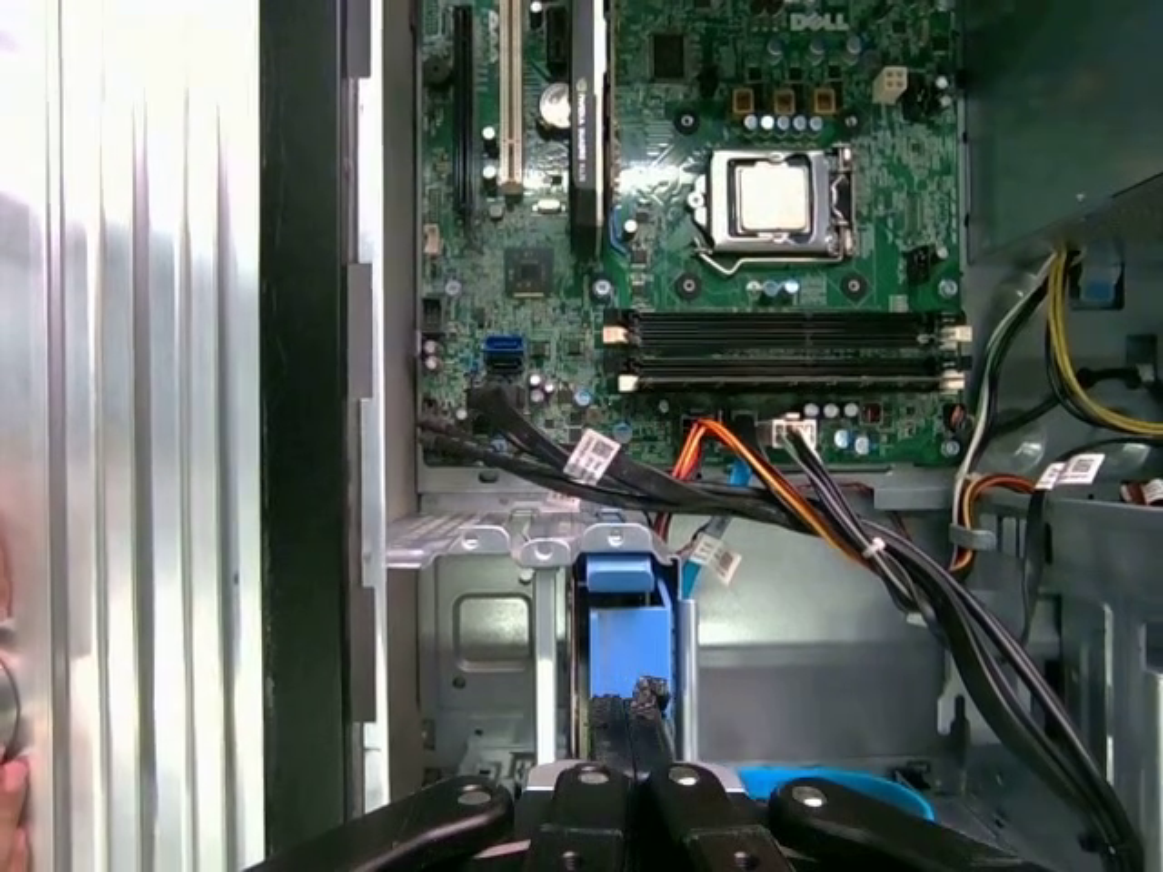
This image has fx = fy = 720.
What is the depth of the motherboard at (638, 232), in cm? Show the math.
Real span: about 24.3 cm
Endpoints: (420, 232), (958, 232)
Span in pixels = 958 - 420 = 538 px
Distance from the camera = focal length * real span / span in pixels = 720 * 24.3 / 538 = 32.5 cm
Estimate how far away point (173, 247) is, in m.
0.336
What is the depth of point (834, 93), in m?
0.322
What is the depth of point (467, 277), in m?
0.319
